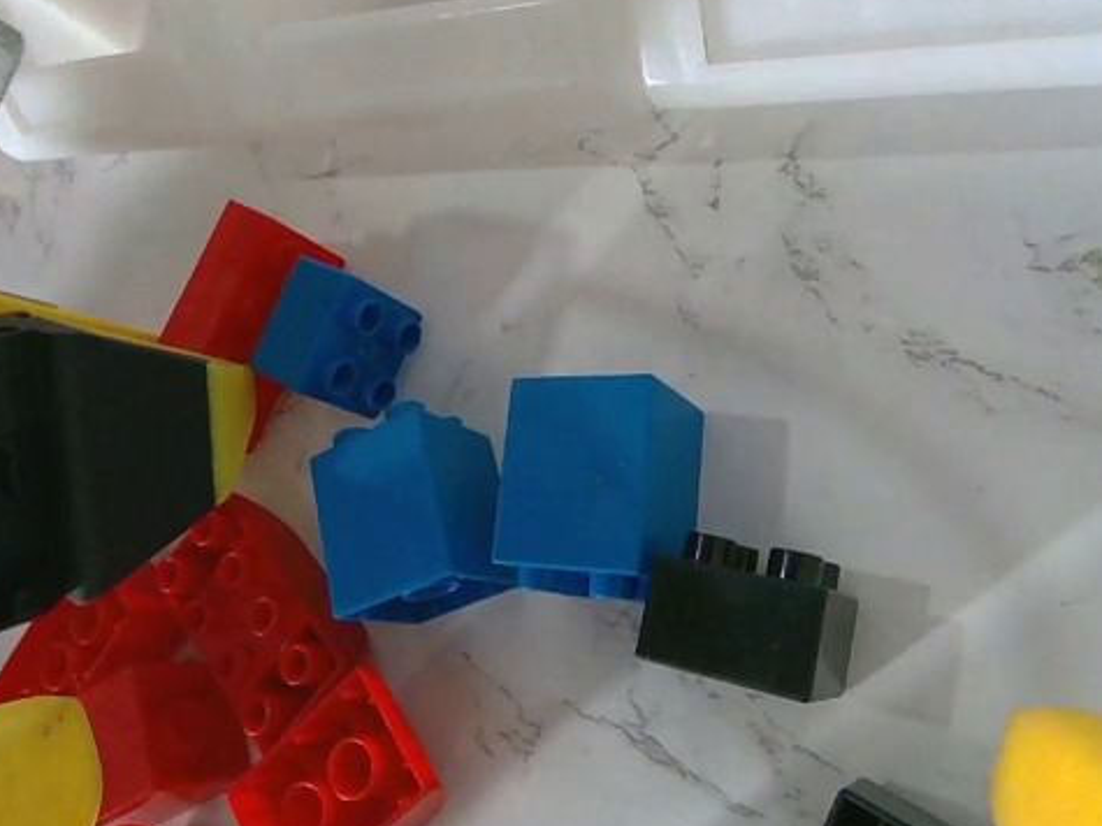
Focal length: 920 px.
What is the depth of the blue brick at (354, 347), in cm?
23.2
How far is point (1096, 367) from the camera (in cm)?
16.8
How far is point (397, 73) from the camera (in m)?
0.220
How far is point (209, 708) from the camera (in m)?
0.235
